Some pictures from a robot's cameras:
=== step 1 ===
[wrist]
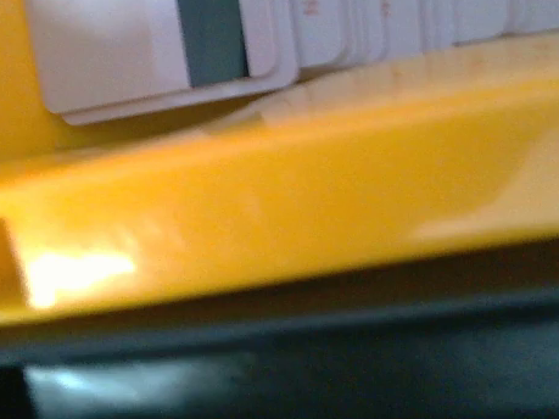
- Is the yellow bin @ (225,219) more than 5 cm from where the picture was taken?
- nope
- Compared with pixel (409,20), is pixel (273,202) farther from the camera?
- nope
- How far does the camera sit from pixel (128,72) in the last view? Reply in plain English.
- Judging by eye, pixel (128,72) in the last view is 9.1 cm from the camera.
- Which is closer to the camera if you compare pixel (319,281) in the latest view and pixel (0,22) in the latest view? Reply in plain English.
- Depth-wise, of pixel (319,281) in the latest view and pixel (0,22) in the latest view, the nearer is pixel (319,281) in the latest view.
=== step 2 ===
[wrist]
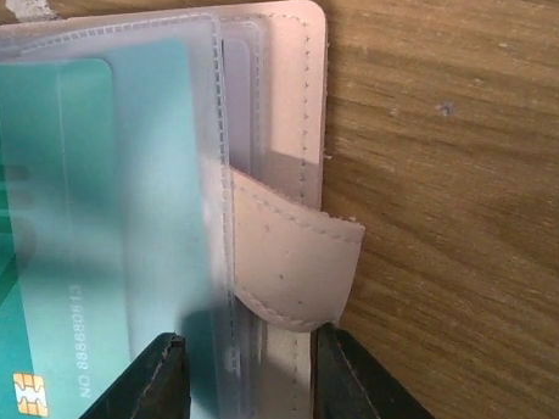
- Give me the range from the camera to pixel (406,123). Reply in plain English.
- The camera sees pixel (406,123) at a depth of 8.8 cm.
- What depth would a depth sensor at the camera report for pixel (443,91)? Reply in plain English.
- The camera sees pixel (443,91) at a depth of 8.5 cm.
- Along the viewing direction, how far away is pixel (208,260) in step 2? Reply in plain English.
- The scene depth at pixel (208,260) in step 2 is 9.1 cm.
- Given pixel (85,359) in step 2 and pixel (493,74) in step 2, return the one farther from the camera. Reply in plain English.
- Between pixel (85,359) in step 2 and pixel (493,74) in step 2, the more distant from the lens is pixel (85,359) in step 2.
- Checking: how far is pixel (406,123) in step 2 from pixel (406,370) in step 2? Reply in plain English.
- Pixel (406,123) in step 2 and pixel (406,370) in step 2 sit about 4.7 cm from each other.
